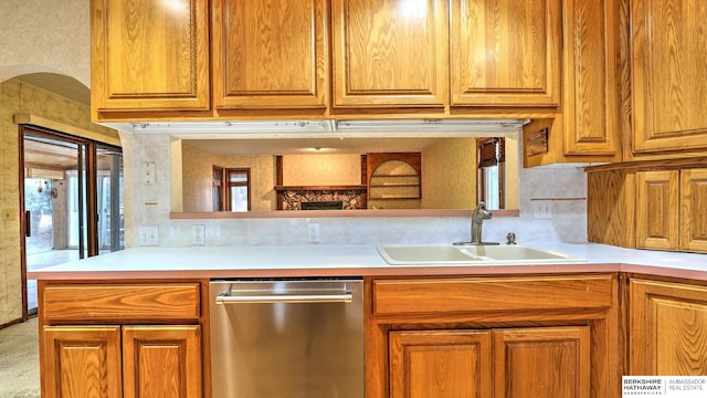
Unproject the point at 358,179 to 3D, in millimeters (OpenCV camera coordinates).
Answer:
(90, -351, 6578)

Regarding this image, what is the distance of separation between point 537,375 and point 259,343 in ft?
3.47

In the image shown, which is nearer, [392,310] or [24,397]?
[392,310]

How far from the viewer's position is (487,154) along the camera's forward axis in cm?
336

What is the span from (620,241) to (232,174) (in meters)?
5.47

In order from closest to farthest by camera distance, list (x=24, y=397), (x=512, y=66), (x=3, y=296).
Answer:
(x=512, y=66) → (x=24, y=397) → (x=3, y=296)

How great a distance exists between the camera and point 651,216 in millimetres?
1691

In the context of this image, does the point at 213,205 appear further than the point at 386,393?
Yes

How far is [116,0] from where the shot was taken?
156cm

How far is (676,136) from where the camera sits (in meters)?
1.51

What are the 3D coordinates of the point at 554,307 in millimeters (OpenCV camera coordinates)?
(762, 413, 1378)

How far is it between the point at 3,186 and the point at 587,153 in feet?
14.7

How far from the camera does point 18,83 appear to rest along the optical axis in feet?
10.9

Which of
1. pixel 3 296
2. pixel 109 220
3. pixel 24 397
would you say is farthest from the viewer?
pixel 109 220

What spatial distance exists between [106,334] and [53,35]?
162 cm

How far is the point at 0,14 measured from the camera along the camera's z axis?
1.90m

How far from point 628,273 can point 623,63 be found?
930mm

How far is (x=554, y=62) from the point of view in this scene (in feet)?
5.26

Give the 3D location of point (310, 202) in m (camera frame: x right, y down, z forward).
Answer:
(-0.77, 0.07, 6.57)

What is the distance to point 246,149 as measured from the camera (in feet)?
16.6

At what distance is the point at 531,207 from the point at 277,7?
1.63 metres

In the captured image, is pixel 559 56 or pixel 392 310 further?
pixel 559 56

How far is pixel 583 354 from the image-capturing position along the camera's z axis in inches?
54.9
